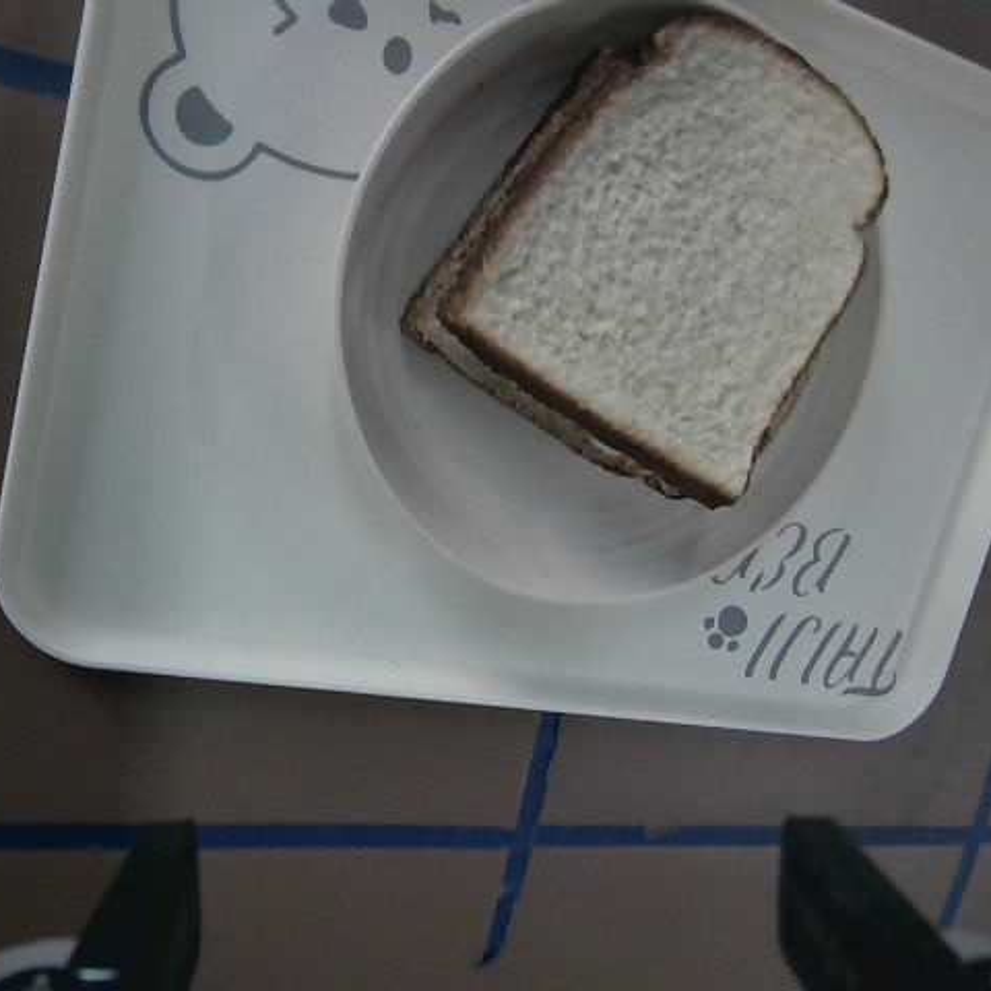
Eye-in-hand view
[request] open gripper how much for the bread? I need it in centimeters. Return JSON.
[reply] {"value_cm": 11.2}
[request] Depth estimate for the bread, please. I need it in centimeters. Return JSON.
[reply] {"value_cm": 28.3}
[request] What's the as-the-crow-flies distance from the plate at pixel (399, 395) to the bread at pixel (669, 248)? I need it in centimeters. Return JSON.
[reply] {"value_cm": 9.4}
